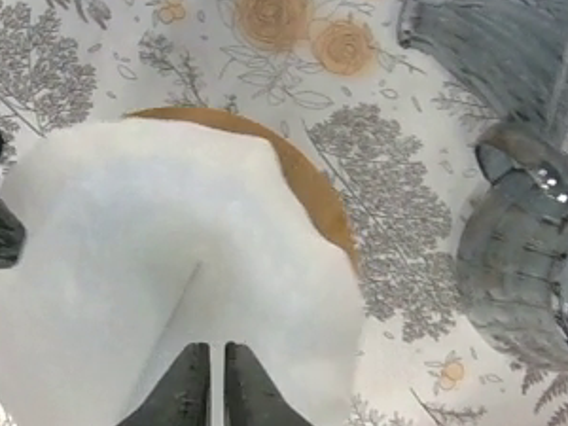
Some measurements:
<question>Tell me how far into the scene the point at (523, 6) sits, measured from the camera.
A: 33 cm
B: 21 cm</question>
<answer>A: 33 cm</answer>
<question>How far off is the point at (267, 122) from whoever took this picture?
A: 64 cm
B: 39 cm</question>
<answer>B: 39 cm</answer>
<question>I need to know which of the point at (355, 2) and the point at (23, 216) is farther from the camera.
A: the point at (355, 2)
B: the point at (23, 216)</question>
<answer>A: the point at (355, 2)</answer>
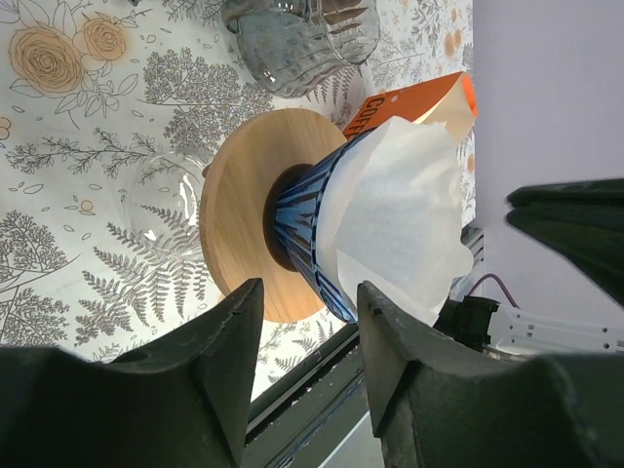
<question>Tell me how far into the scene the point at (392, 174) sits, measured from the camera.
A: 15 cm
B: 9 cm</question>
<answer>A: 15 cm</answer>
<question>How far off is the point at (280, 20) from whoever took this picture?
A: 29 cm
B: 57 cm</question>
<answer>A: 29 cm</answer>
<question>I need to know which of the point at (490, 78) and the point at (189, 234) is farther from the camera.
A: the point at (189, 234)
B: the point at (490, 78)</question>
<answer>B: the point at (490, 78)</answer>
